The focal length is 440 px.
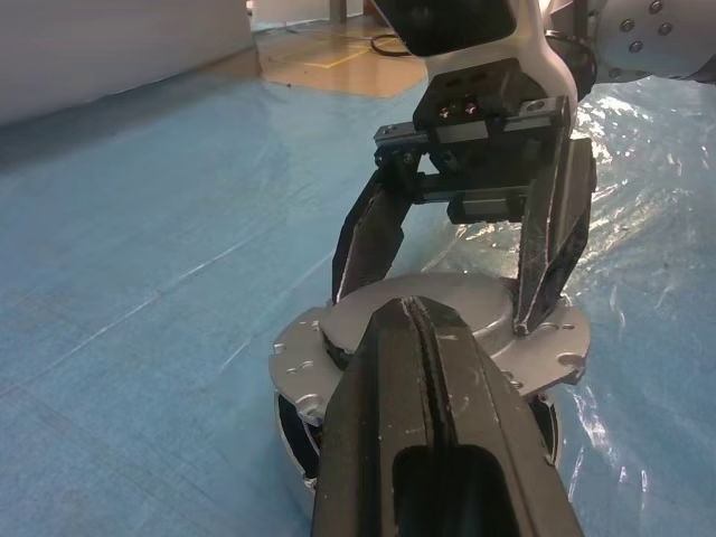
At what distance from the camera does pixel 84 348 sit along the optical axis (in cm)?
22.8

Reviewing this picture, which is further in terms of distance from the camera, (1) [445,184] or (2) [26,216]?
(2) [26,216]

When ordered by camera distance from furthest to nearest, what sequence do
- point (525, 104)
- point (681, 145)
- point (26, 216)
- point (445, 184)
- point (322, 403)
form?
point (681, 145) > point (26, 216) > point (445, 184) > point (525, 104) > point (322, 403)

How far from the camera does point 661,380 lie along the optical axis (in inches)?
7.76

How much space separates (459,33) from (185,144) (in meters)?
0.381

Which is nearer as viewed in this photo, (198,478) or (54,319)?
(198,478)

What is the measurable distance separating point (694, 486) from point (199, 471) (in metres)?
0.186

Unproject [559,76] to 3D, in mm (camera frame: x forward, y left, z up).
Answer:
(164, -76, 74)

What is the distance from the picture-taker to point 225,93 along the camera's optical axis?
613mm

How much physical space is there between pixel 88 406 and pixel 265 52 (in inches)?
30.87

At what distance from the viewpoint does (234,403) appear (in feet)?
0.645

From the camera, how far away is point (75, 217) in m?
0.343

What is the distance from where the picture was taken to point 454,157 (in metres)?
0.177

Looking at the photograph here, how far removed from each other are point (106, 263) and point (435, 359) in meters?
0.285

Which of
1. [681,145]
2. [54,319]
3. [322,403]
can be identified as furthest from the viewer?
[681,145]

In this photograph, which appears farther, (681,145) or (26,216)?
(681,145)

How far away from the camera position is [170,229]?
0.321 meters

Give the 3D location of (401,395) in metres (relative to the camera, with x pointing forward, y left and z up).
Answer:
(0.065, -0.006, -0.019)

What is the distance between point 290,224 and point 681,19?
0.246 metres

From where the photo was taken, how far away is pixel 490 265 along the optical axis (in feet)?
0.883

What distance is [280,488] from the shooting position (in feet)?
0.540

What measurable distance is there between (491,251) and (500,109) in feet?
0.458

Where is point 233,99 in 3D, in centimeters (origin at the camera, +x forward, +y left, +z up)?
(58.7, 17.1, 23.2)
